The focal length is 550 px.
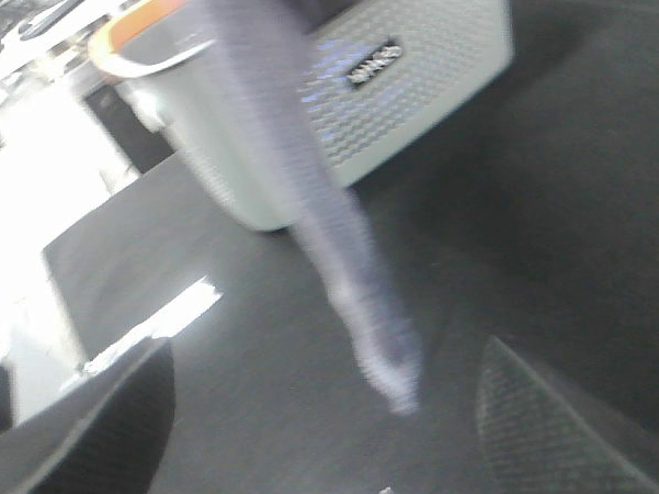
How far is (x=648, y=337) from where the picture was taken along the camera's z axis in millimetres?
295

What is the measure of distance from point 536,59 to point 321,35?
0.238m

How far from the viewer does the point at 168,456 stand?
14.95 inches

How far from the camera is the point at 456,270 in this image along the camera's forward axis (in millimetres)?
384

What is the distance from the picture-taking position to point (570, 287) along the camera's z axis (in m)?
0.336

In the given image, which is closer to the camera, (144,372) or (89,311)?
(144,372)

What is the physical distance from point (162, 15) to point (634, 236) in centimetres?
50.0

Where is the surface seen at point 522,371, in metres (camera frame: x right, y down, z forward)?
(0.035, 0.022, 0.101)

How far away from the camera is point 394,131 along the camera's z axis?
489 mm

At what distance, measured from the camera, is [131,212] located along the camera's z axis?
65.1cm

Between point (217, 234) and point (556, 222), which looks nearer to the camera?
point (556, 222)

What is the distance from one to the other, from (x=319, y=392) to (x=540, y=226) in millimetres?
188

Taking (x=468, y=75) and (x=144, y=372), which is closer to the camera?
(x=144, y=372)

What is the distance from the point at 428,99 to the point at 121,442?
44.8 cm

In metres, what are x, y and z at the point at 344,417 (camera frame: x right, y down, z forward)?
(0.009, 0.105, 0.342)

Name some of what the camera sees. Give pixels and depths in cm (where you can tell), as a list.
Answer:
- basket (413,78): 47.0 cm
- towel (337,242)

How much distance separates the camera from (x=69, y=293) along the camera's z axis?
57.8 centimetres

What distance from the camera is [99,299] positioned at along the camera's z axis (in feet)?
1.804
